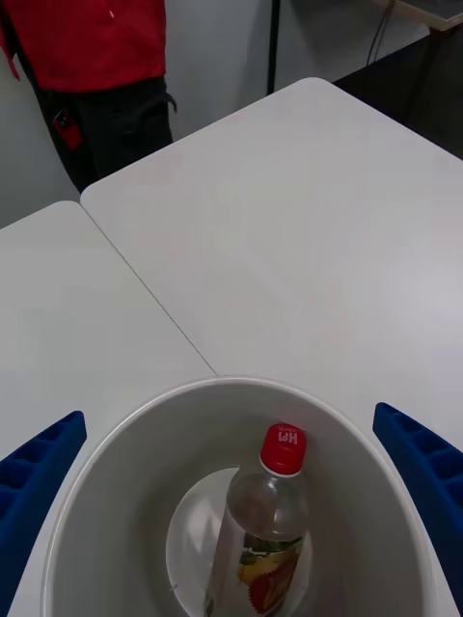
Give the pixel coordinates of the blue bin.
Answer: not visible
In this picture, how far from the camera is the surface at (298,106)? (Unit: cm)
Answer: about 79.5 cm
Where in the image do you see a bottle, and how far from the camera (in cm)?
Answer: (258,525), 25.8 cm
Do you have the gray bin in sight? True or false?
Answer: true
